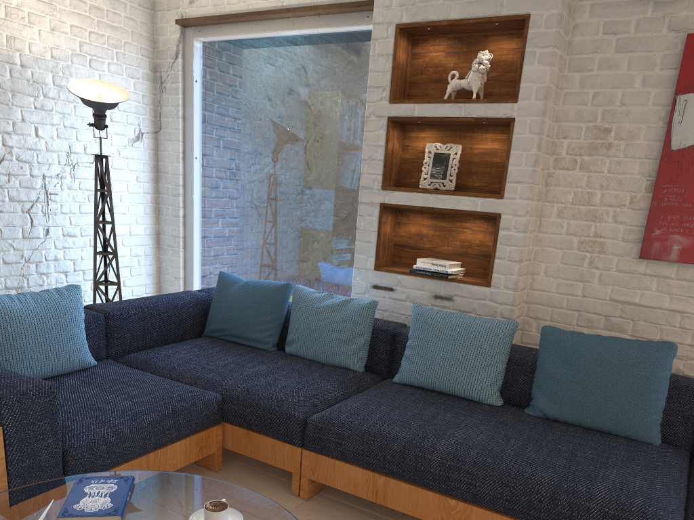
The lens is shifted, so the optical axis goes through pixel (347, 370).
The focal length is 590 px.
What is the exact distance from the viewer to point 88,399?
2412mm

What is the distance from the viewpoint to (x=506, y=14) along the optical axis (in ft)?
8.97

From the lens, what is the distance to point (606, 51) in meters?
2.71

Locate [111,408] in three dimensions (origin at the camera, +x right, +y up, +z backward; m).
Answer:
(-0.93, -0.15, -2.34)

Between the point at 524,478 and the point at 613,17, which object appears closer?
the point at 524,478

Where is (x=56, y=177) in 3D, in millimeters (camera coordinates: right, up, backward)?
(-1802, 1199, -3667)

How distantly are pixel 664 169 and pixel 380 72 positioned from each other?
1.48m

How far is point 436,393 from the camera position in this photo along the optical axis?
281 centimetres

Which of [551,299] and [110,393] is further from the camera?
[551,299]

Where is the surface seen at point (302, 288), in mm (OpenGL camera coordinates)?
(-245, 450, -3267)

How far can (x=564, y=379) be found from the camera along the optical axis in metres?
2.52

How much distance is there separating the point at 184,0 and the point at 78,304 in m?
2.42

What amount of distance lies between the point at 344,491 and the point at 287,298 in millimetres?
1210

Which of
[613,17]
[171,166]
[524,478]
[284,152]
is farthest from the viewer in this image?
[171,166]

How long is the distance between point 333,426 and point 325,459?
155mm

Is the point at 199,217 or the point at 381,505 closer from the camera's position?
the point at 381,505

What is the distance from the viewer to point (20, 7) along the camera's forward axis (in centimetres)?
329

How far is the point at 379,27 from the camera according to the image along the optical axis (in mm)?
3056

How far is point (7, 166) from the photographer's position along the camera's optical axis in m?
3.40

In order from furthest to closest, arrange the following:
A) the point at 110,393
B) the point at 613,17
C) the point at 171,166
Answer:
the point at 171,166, the point at 613,17, the point at 110,393

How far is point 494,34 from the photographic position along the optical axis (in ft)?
9.64

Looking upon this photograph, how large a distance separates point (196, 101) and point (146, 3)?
0.68 meters

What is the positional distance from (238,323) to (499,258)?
1.47 metres
